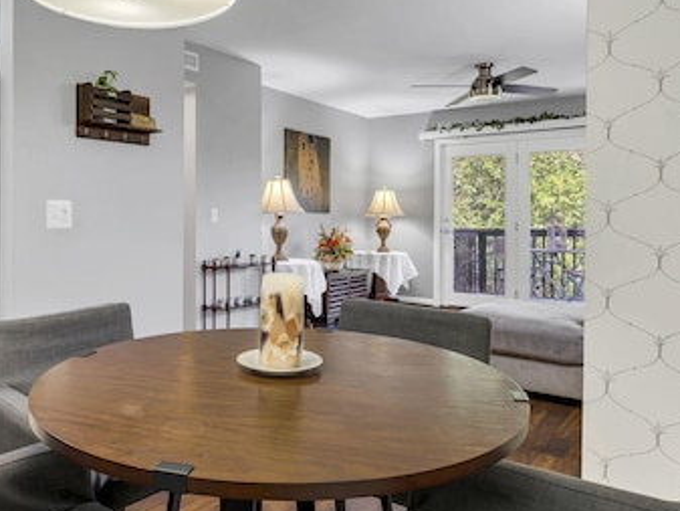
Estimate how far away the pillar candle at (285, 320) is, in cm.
133.1
